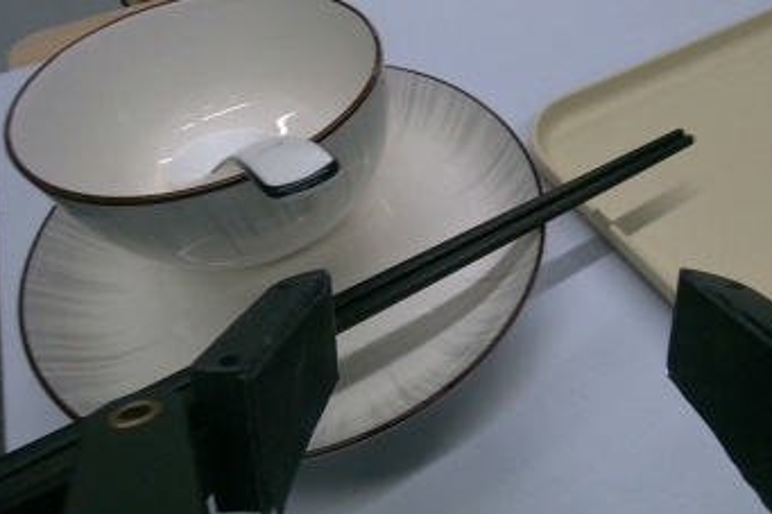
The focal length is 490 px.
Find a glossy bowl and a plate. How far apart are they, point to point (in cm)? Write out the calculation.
Glossy bowl: pixel (207, 75), depth ≈ 19.2 cm
Plate: pixel (123, 315), depth ≈ 17.5 cm
Difference across the image ≈ 9.6 cm
Depth difference = 19.2 − 17.5 = 1.7 cm
Distance = √(difference across the image² + depth difference²) = √(9.6² + 1.7²) = 9.7 cm
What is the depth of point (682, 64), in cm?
25.9
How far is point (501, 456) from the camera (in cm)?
15.4
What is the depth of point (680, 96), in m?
0.250
